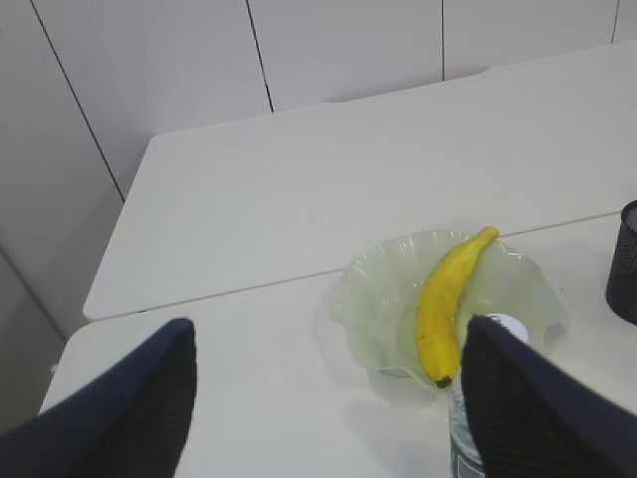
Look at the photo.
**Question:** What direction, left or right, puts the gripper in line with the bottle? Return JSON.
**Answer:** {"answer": "right"}

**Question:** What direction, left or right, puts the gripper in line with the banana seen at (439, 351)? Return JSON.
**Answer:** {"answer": "right"}

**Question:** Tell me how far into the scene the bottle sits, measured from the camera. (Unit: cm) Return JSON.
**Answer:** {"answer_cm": 33.1}

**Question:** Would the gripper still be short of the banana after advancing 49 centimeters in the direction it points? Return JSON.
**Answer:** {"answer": false}

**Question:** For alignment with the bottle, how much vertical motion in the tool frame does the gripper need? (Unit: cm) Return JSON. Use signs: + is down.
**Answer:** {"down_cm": 19.3}

